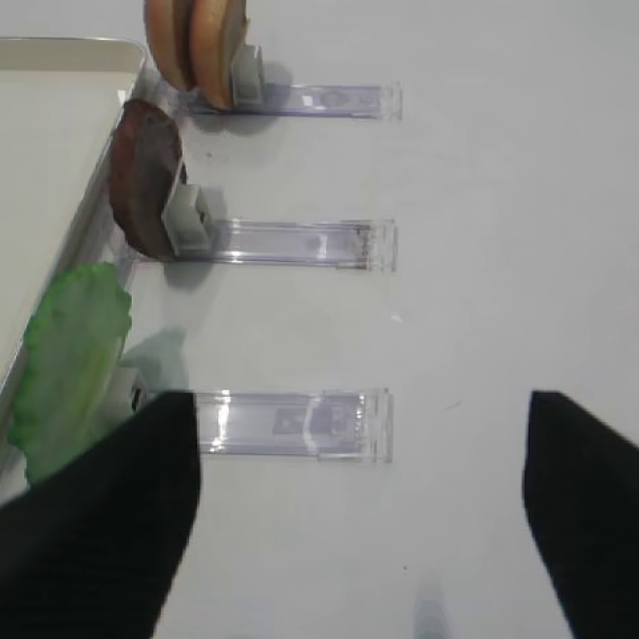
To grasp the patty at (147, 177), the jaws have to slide left.
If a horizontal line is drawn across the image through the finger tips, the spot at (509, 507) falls below it.
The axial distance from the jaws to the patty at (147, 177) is 0.26 m.
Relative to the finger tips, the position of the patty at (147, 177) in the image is higher.
